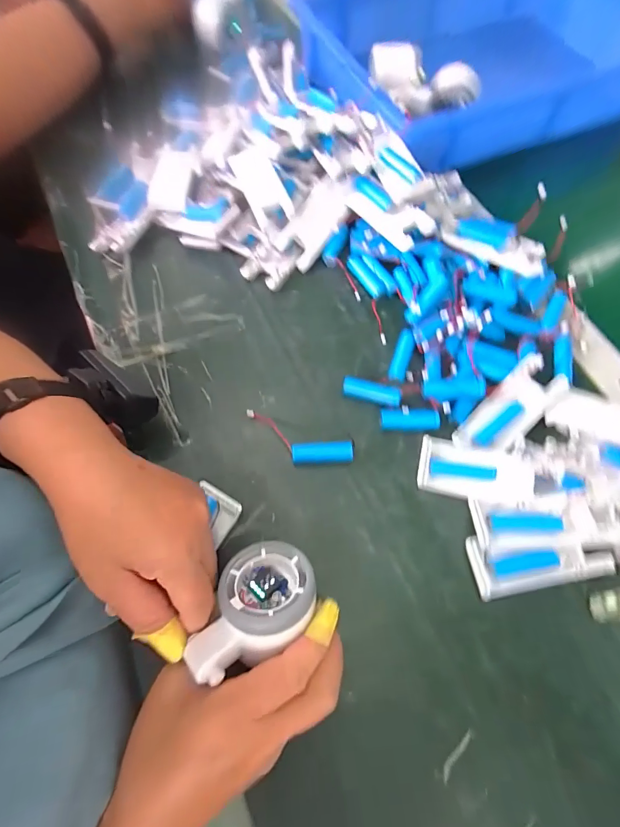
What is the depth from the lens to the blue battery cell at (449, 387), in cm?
33.3
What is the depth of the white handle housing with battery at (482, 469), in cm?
31.0
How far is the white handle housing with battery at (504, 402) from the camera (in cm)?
32.6
